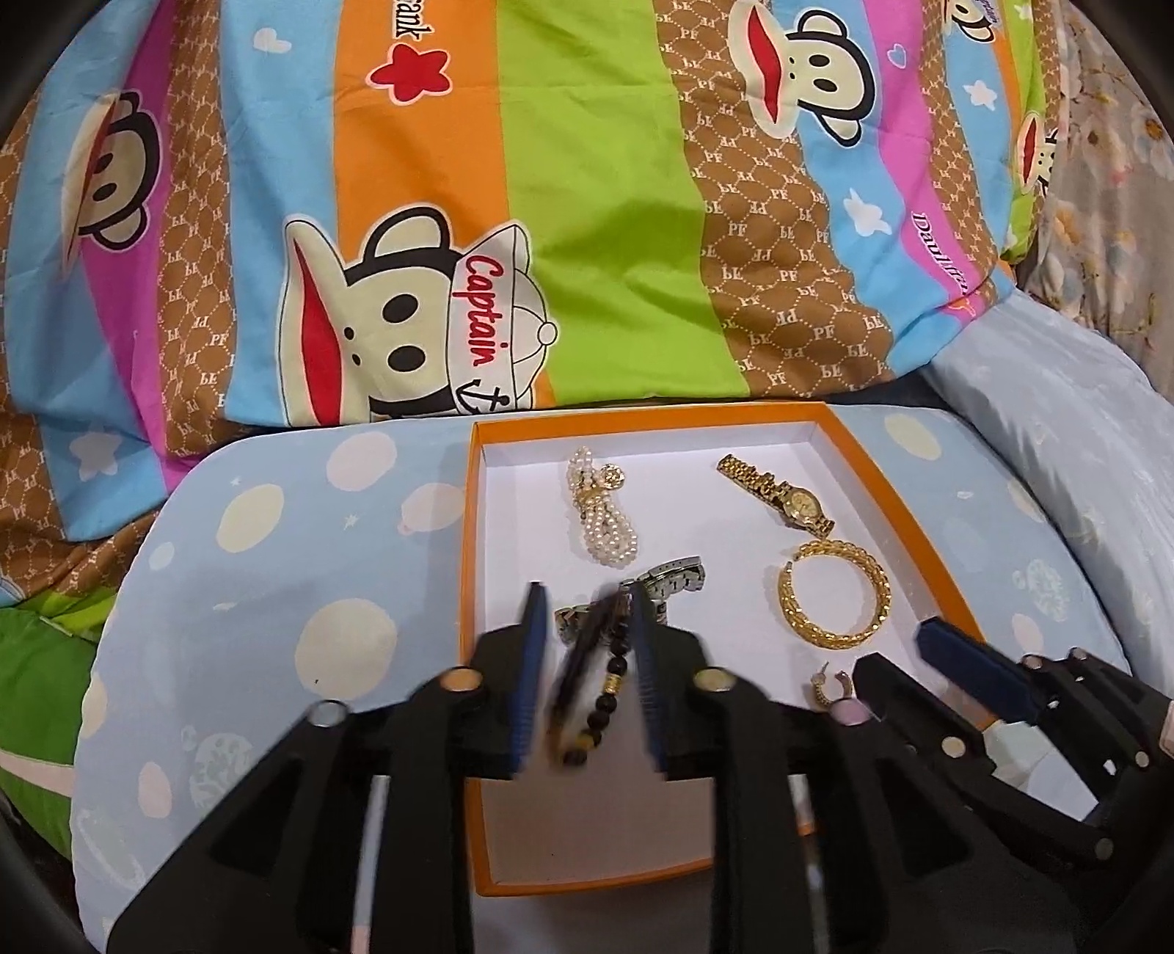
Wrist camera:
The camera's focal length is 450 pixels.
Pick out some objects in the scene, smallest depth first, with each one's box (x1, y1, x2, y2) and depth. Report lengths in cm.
orange and white box: [461, 402, 978, 895]; 12.0 cm
gold bangle: [778, 539, 892, 649]; 17.0 cm
silver wristwatch: [554, 556, 705, 646]; 18.4 cm
pearl bracelet: [567, 447, 638, 567]; 20.4 cm
gold wristwatch: [718, 455, 834, 539]; 21.3 cm

